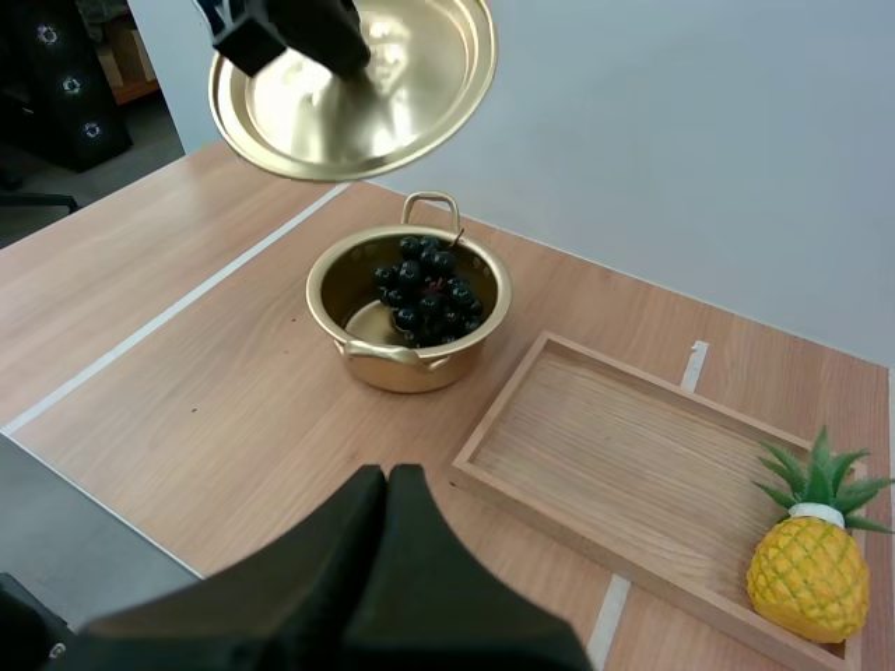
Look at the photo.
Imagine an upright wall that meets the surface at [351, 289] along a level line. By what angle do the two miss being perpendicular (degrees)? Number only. 78
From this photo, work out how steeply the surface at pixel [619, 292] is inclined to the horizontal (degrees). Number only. 0
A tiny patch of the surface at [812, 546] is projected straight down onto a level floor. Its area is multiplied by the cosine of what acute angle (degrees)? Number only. 24
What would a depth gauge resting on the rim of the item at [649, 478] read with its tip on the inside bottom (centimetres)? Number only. 1.6
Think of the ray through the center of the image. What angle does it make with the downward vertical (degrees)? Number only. 44
